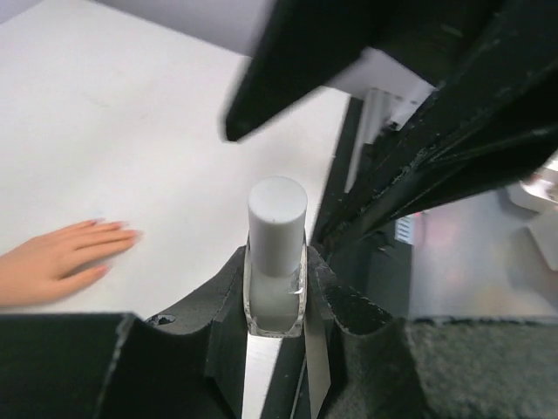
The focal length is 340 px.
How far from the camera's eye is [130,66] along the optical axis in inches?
26.60

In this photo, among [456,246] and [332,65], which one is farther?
[456,246]

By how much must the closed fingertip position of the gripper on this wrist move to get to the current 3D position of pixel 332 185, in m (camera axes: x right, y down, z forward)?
(0.094, -0.069, 0.463)

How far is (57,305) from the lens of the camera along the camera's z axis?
16.08 inches

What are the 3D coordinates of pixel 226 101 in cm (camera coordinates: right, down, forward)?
(-10.8, -22.3, 67.6)

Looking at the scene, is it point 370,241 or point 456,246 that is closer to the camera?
point 370,241

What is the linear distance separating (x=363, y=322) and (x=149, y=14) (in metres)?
0.949

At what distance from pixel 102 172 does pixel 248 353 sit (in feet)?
1.147

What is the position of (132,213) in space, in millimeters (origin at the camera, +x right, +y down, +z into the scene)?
(-216, -2, 498)

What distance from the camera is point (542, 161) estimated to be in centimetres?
11.3

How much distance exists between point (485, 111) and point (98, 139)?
599mm

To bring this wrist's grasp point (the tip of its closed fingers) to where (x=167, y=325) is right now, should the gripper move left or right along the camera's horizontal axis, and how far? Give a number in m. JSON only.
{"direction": "left", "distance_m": 0.022}

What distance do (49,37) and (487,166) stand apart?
2.774ft

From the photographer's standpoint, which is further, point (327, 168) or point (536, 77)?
point (327, 168)

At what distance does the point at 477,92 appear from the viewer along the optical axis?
0.084 m

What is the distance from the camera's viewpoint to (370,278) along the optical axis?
0.513 m

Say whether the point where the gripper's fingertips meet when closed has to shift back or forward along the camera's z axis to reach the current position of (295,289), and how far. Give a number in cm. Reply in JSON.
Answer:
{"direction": "back", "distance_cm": 3.6}

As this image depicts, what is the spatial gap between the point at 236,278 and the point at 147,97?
0.629 metres

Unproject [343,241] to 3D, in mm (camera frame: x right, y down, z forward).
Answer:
(22, 9, 121)

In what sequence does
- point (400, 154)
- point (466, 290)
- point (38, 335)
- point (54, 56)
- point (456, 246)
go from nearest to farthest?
point (38, 335)
point (400, 154)
point (466, 290)
point (456, 246)
point (54, 56)

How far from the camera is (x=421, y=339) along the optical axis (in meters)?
0.033

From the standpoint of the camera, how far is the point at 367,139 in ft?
2.291

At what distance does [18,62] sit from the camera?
621 millimetres

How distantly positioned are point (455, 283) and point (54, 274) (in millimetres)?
568

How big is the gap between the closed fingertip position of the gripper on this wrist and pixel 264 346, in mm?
324

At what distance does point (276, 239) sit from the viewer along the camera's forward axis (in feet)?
0.312

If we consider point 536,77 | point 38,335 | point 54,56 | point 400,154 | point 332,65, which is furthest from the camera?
point 54,56
